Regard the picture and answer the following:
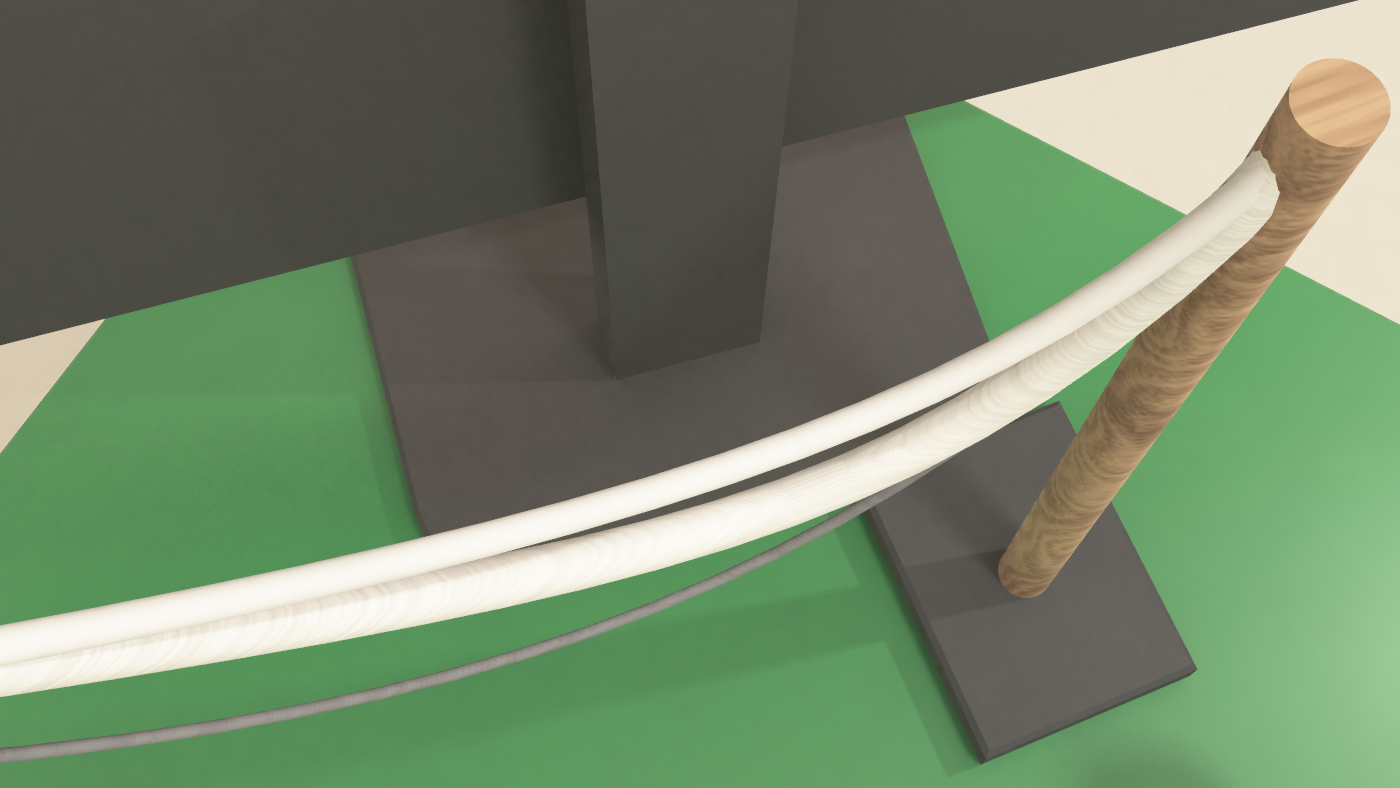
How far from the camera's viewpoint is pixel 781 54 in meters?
0.487

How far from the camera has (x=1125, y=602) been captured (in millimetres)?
637

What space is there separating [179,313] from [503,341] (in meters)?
0.124

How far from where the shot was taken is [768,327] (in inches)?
26.69

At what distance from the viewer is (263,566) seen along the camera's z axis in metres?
0.653

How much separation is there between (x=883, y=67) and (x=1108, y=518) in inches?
7.41

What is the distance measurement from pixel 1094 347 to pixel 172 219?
27.2cm

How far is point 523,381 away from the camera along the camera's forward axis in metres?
0.669

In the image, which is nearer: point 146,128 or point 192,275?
point 146,128

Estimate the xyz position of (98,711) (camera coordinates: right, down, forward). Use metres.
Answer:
(-0.208, 0.110, 0.634)

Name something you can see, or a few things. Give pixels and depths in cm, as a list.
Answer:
- monitor (521, 120): 53.3 cm

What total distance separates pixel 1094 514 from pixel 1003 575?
0.091m

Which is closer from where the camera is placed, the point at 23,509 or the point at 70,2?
the point at 70,2

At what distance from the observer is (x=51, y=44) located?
1.435ft

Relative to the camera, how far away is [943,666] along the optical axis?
0.630 meters

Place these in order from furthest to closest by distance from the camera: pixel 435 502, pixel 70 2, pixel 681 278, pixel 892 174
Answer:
pixel 892 174
pixel 435 502
pixel 681 278
pixel 70 2

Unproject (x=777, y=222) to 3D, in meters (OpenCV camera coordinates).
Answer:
(0.029, -0.065, 0.693)

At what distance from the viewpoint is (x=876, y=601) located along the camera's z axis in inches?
25.65
